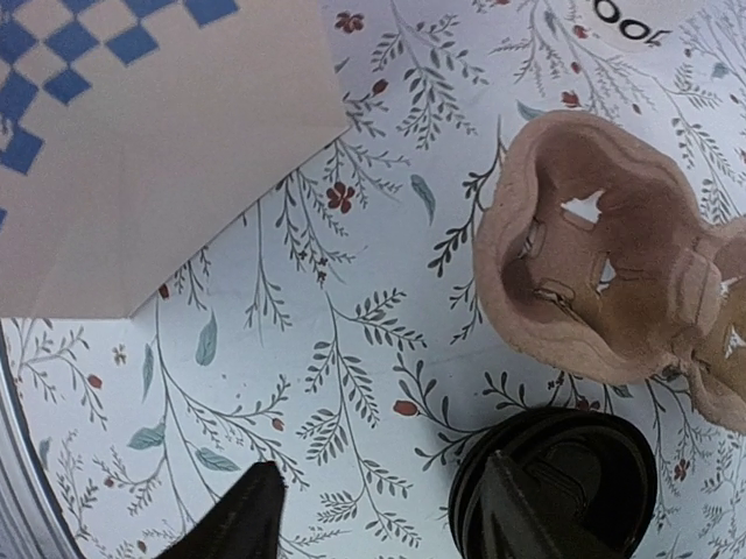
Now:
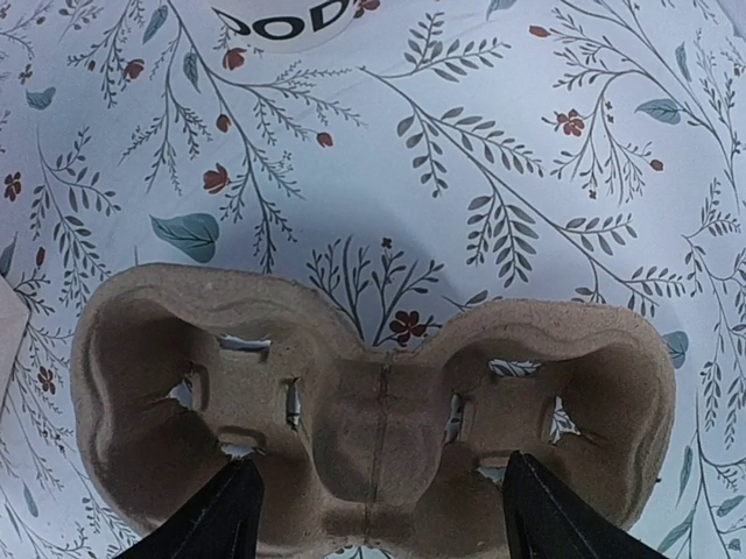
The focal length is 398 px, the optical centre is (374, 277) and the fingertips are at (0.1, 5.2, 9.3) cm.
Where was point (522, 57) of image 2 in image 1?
[727, 110]
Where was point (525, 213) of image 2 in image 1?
[725, 198]
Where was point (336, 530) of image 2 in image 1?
[675, 345]
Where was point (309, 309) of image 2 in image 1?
[683, 183]
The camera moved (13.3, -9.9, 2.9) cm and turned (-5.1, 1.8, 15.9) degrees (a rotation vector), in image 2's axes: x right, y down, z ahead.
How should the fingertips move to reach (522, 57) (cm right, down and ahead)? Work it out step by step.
Match in image 1: (727, 110)
Lens distortion: too large to triangulate
Depth ≈ 15.0 cm
Right of the camera ≈ 6.6 cm
Down from the camera ≈ -9.8 cm
Offset = (right, down, depth) - fingertips = (6.6, -9.8, 15.0) - (0.1, 5.2, 9.3) = (6.5, -15.0, 5.7) cm
Between the fingers? no
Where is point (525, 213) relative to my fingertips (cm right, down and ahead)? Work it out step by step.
Match in image 1: (725, 198)
Lens distortion: too large to triangulate
Depth ≈ 15.1 cm
Right of the camera ≈ 6.1 cm
Down from the camera ≈ -2.6 cm
Offset = (right, down, depth) - fingertips = (6.1, -2.6, 15.1) - (0.1, 5.2, 9.3) = (6.0, -7.8, 5.8) cm
Between the fingers? no
